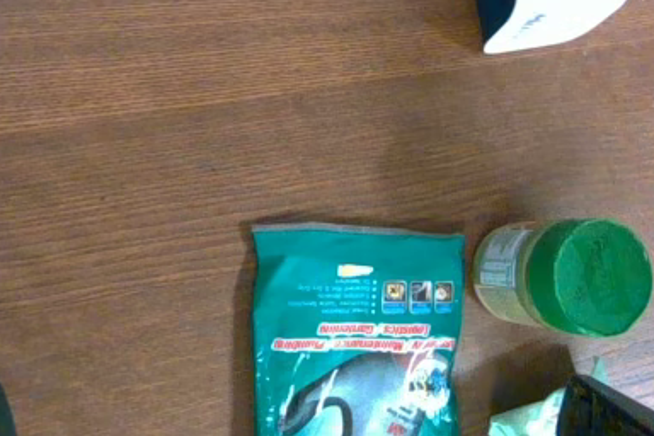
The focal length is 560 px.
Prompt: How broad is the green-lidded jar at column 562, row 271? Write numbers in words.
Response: Six centimetres

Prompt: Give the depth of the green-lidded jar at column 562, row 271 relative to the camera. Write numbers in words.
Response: Thirty centimetres

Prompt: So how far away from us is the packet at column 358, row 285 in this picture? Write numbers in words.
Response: Thirty-four centimetres

